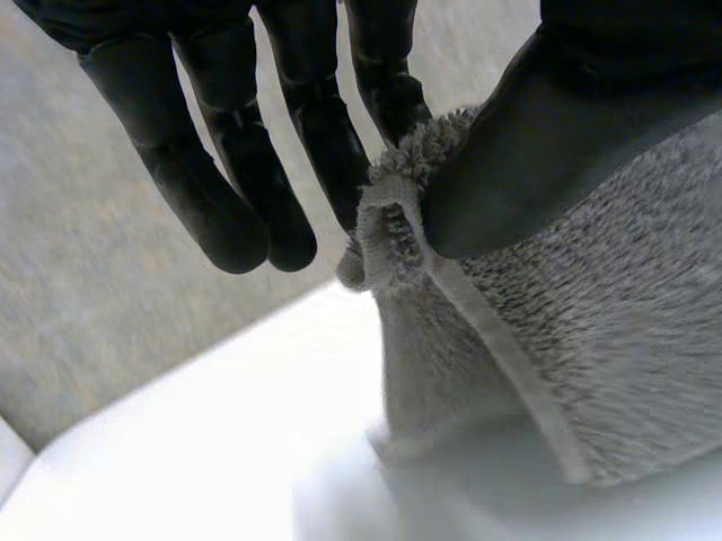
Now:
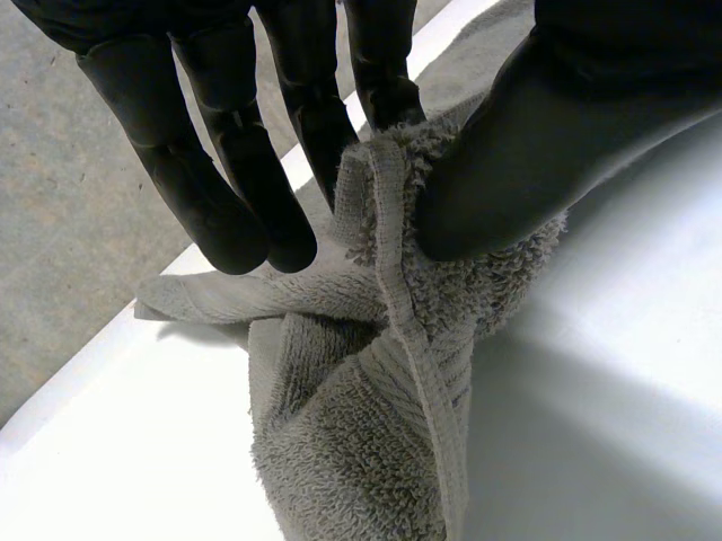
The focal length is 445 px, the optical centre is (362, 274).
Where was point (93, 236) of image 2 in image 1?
[184, 288]
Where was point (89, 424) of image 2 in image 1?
[123, 482]
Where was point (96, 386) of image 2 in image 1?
[141, 439]
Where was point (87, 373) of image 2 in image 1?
[137, 421]
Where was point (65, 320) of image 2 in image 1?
[135, 359]
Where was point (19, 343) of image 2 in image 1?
[90, 369]
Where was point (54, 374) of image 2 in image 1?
[108, 406]
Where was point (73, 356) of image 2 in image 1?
[130, 394]
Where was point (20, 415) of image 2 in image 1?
[67, 439]
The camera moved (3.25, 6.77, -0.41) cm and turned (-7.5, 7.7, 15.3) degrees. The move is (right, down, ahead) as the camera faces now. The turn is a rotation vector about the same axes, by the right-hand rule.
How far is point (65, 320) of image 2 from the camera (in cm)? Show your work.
Same point in image 1: (135, 359)
Lens distortion: small
With the camera's turn undone = (135, 359) rotated by (7.5, -7.7, -15.3) degrees = (87, 372)
Disparity in y = 372 - 320 = 52 px
Pixels from centre = 372 - 274 = 98 px
Depth = (focal length * move down - pixels from centre * move ahead) / disparity = (445 * 6.77 - 98 * (-0.41)) / 52 = (3012.65 - (-40.18)) / 52 = 3052.83 / 52 = 58.7 cm
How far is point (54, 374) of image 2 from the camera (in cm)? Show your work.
Same point in image 1: (108, 406)
Lens distortion: small
With the camera's turn undone = (108, 406) rotated by (7.5, -7.7, -15.3) degrees = (75, 426)
Disparity in y = 426 - 374 = 52 px
Pixels from centre = 426 - 274 = 152 px
Depth = (focal length * move down - pixels from centre * move ahead) / disparity = (445 * 6.77 - 152 * (-0.41)) / 52 = (3012.65 - (-62.32)) / 52 = 3074.97 / 52 = 59.1 cm
